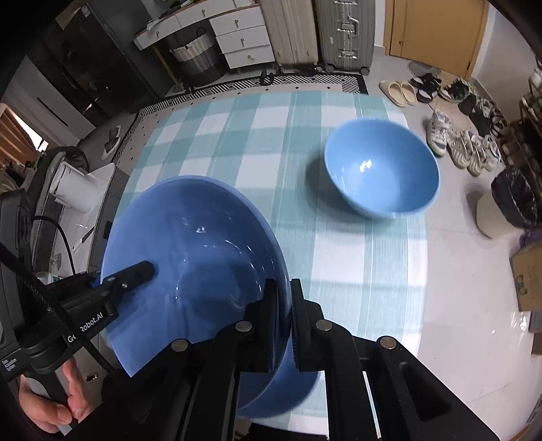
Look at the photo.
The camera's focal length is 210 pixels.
For the log: distance between the spot at pixel 177,173 and the spot at pixel 375,344? (in centimetres) 46.8 cm
How much depth separates the spot at pixel 177,173 from the spot at pixel 181,85? (in centimetres) 90.4 cm
Find which of the spot at pixel 228,64 and the spot at pixel 188,140 lies farther from the camera. the spot at pixel 228,64
At what distance from the camera does the spot at pixel 297,266 appear? (in centimetres) 30.5 cm
does the spot at pixel 185,166 exceed 83 cm in distance from the camera
Return a boolean. false
